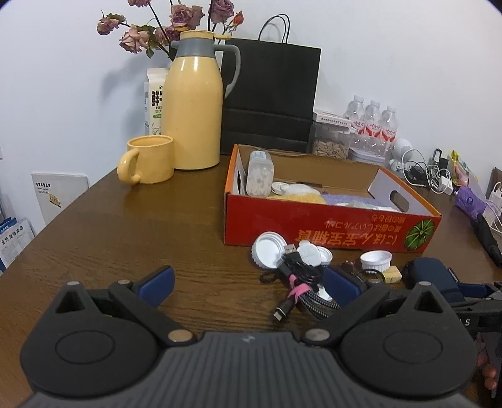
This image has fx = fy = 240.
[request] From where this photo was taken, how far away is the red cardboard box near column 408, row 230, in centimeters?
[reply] The camera is 27.9 cm from the red cardboard box near column 408, row 230.
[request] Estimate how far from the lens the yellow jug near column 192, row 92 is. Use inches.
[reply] 16.6 in from the camera.
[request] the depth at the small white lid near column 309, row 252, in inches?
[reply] Close to 9.3 in.
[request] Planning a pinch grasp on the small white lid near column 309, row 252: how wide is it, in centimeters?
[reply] I'd estimate 2.0 cm.
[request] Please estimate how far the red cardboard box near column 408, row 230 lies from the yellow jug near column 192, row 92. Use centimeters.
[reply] My estimate is 45.7 cm.
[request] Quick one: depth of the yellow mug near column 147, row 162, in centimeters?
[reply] The camera is 40.1 cm from the yellow mug near column 147, row 162.
